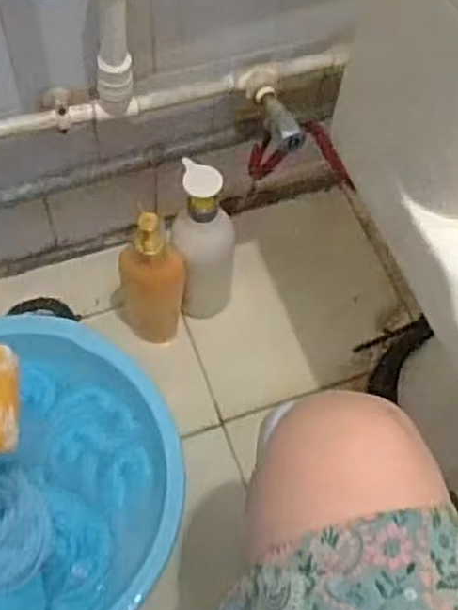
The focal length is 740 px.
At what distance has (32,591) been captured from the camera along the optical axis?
2.469 feet

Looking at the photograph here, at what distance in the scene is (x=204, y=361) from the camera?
39.85 inches

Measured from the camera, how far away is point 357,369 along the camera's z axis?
1.018 metres

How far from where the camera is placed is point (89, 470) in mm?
819

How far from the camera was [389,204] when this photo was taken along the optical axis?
64.7 centimetres

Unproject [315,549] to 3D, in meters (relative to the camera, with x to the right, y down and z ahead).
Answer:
(0.049, 0.138, 0.442)

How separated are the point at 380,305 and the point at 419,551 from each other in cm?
63.2

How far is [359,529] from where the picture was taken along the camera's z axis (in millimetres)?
437

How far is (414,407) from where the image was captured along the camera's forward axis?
38.11 inches

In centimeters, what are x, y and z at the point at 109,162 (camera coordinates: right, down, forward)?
(-14.8, -17.9, 89.6)

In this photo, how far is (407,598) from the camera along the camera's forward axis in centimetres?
42.9

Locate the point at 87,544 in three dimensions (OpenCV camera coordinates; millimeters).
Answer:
(-146, 242, 780)

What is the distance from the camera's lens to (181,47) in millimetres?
805
